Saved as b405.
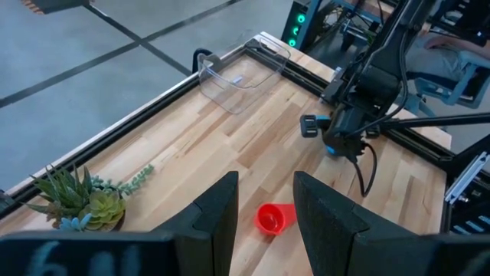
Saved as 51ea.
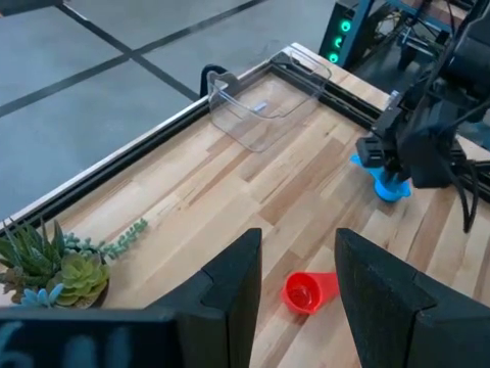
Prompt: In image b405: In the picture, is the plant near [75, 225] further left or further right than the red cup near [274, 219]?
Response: Left

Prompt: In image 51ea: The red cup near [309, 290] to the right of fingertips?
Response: Yes

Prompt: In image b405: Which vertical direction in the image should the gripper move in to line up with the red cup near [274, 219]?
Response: Down

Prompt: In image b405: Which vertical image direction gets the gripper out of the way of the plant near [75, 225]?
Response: Up

